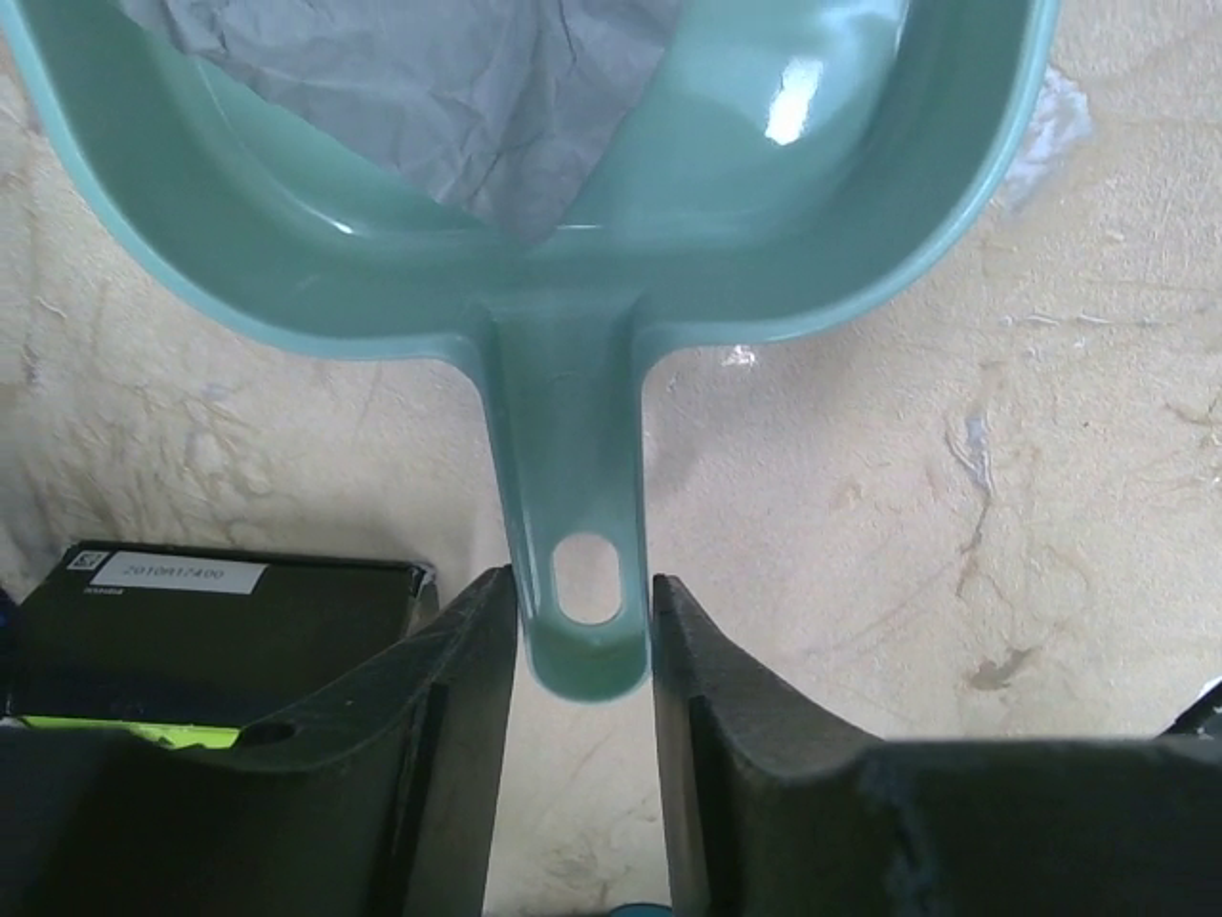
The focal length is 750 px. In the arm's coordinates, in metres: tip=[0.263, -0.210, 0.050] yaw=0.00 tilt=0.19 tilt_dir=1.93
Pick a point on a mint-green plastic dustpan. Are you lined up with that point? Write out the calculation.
Mint-green plastic dustpan: pixel (812, 144)
Where the gripper would land: (598, 467)
Error right in the picture ≈ 0.037 m
Error up in the picture ≈ 0.076 m
Picture right, in the arm's axes = (cos(yaw), sin(yaw)) = (cos(0.00), sin(0.00)) = (1.000, 0.000)
Picture up, in the arm's axes = (-sin(yaw), cos(yaw)) = (0.000, 1.000)
Move = error right × picture right + error up × picture up = 0.037 × (1.000, 0.000) + 0.076 × (0.000, 1.000) = (0.037, 0.076) m
New position = tip + move = (0.263, -0.210) + (0.037, 0.076) = (0.300, -0.134) m
Length of the move = √(0.037² + 0.076²) = 0.085 m
Lined up (within 0.02 m)? 0.085 ≥ 0.02, so no
